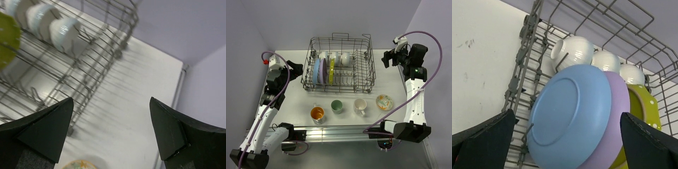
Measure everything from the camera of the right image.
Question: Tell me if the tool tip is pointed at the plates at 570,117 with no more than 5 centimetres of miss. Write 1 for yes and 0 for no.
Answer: 0

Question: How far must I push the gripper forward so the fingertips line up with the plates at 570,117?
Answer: Approx. 81 millimetres.

